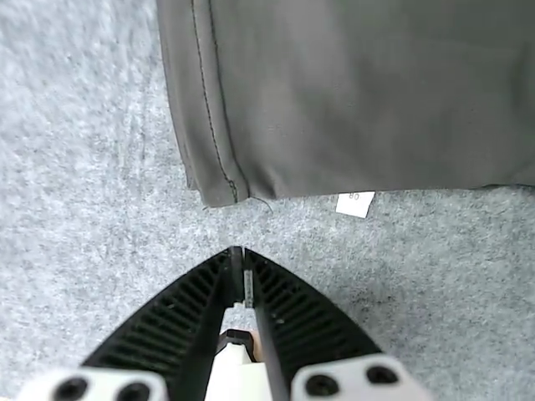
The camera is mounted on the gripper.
Q1. What width must the gripper clear to close on the small white label located at [355, 203]?
[A] 0.6 inches
[B] 1.2 inches
[C] 2.2 inches
A1. A

